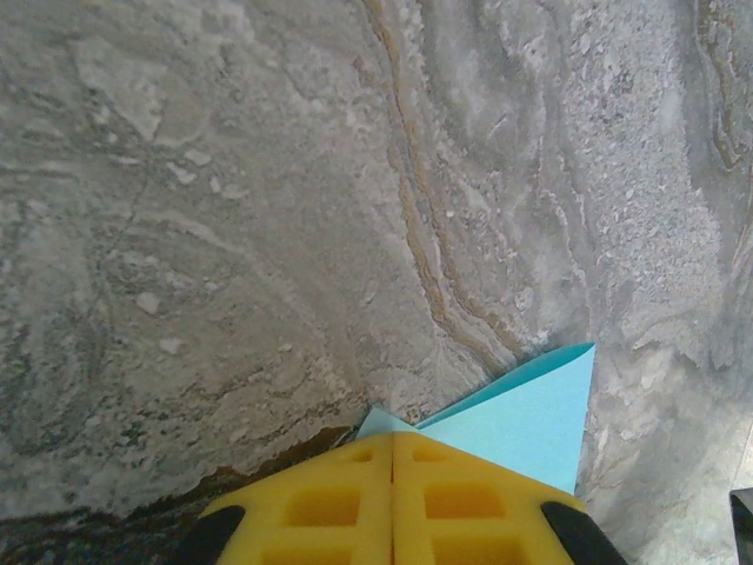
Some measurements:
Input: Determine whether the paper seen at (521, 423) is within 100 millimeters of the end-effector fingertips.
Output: Yes
